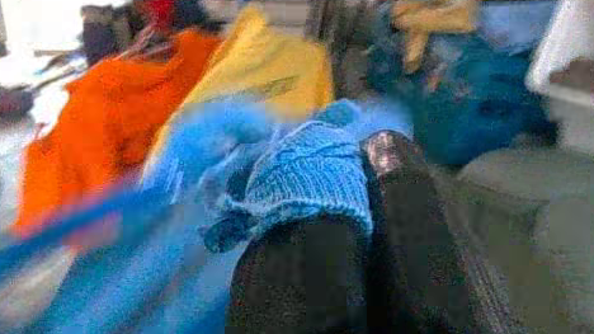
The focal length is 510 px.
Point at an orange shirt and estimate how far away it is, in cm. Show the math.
Pixel: (118, 106)
Endpoints: (69, 101), (147, 154)
Apparent span = √((147 − 69)² + (154 − 101)²) = 94 px
Physical span ≈ 12.1 cm
Distance = focal length × physical span ÷ apparent span = 510 × 12.1 ÷ 94 = 65.6 cm
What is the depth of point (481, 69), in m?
0.931
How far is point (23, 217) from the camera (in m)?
0.605
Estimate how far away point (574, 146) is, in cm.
91.0
